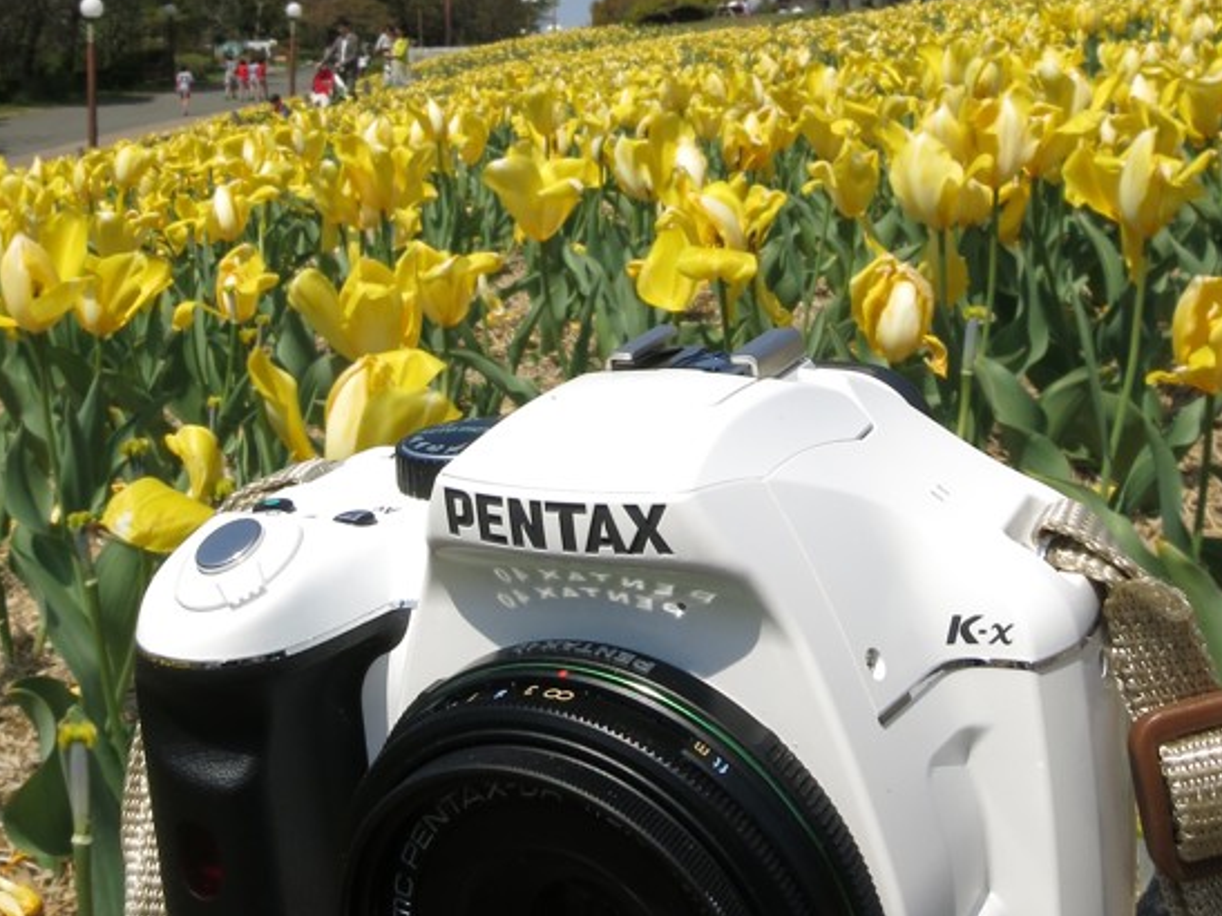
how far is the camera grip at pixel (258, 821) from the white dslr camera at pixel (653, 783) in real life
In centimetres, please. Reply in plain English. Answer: The white dslr camera at pixel (653, 783) and the camera grip at pixel (258, 821) are 8 centimetres apart.
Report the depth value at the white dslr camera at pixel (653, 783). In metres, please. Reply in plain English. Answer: Along the camera's viewing axis, the white dslr camera at pixel (653, 783) is 0.21 metres out.
